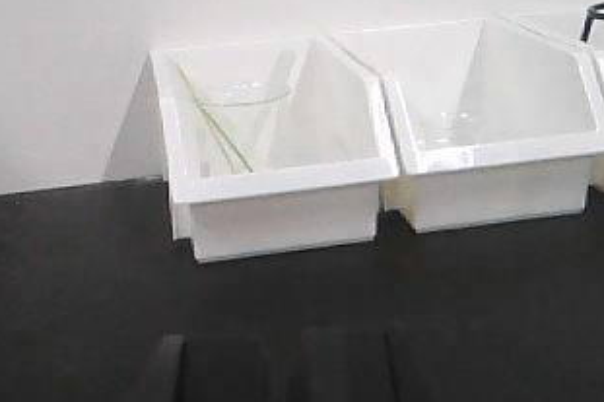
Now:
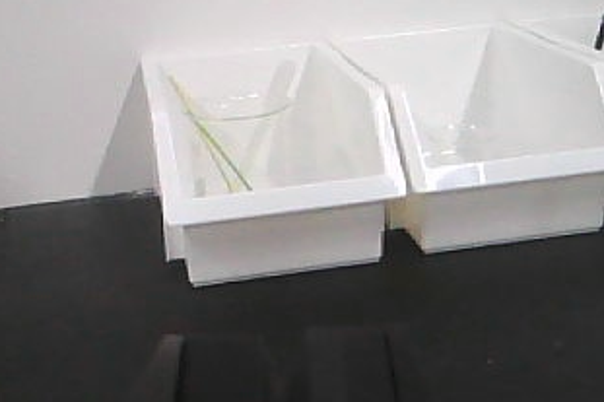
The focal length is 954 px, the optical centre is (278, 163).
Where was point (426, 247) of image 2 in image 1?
[418, 227]
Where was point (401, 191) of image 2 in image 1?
[394, 173]
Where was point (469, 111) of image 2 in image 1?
[461, 100]
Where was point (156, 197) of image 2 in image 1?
[164, 182]
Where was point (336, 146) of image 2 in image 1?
[334, 132]
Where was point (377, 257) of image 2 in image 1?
[372, 236]
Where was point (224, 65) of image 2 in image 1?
[228, 55]
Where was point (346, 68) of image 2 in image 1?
[344, 59]
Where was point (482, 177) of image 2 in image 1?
[471, 160]
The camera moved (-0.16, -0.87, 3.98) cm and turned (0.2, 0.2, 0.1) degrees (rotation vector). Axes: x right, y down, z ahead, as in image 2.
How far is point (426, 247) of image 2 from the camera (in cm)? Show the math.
In image 1: (418, 227)
Lens distortion: small
Corrected for the turn = (418, 227) rotated by (-0.2, -0.2, -0.1) degrees = (415, 230)
Disparity in y = 230 - 247 = -17 px
Pixels from centre = 230 - 163 = 67 px
Depth = (focal length * move down - pixels from centre * move ahead) / disparity = (954 * (-0.87) - 67 * 3.98) / (-17) = (-829.98 - 266.66) / (-17) = -1096.64 / (-17) = 64.5 cm
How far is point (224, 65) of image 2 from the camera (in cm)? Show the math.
In image 1: (228, 55)
Lens distortion: small
Corrected for the turn = (228, 55) rotated by (-0.2, -0.2, -0.1) degrees = (224, 58)
Disparity in y = 58 - 65 = -7 px, too small to triangulate
Estimated depth ~ 79.5 cm
